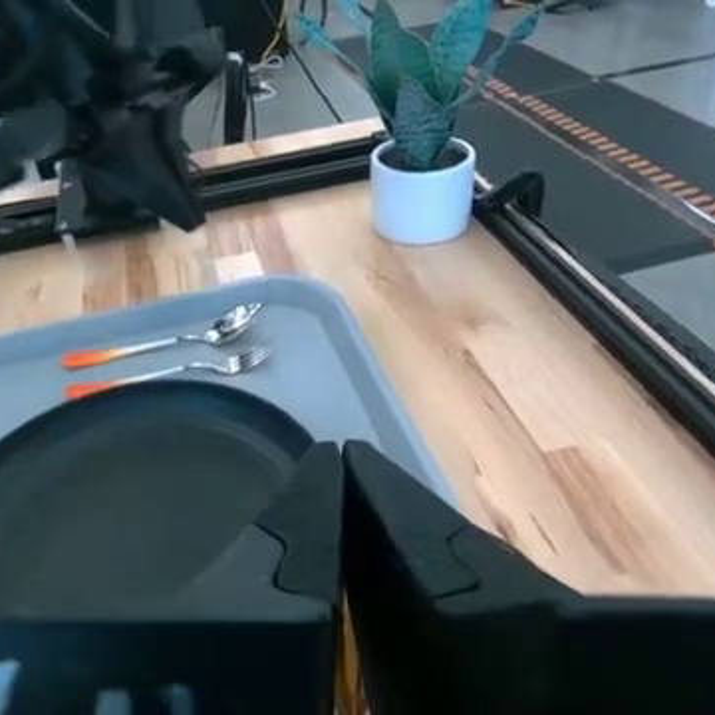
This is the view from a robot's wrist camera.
Give the sideways, vertical and forward/back distances from the fingertips to the black plate at (94, 509). Measure in centimetres. Round it.
left 13 centimeters, then down 17 centimeters, then forward 25 centimeters

what sideways move puts the gripper in line with the spoon at (235, 320)? Measure in centimetres. Round it.
left 5 centimeters

Figure out whether the fork at (239, 364) lies left or right of the hand.
left

How far is the spoon at (235, 320) in front of your fingers, counting only the direction they point? Measure in centimetres. Round it.
43 centimeters

What depth would a depth sensor at the camera report for the fork at (239, 364)? Measure in centimetres. Round it.
52 centimeters

